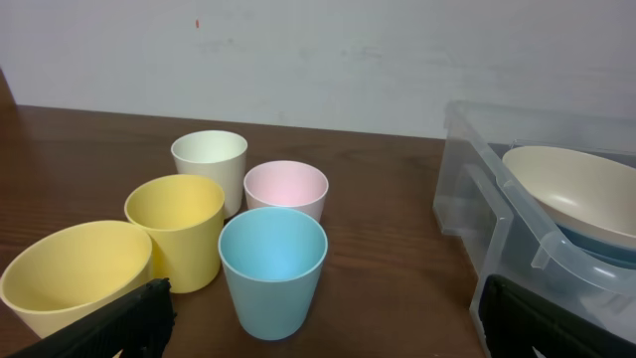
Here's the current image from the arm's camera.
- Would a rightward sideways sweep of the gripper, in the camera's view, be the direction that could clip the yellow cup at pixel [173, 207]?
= no
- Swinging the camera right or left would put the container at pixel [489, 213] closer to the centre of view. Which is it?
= right
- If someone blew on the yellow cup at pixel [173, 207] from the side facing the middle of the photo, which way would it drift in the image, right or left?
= left
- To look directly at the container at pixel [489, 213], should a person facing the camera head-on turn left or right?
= left
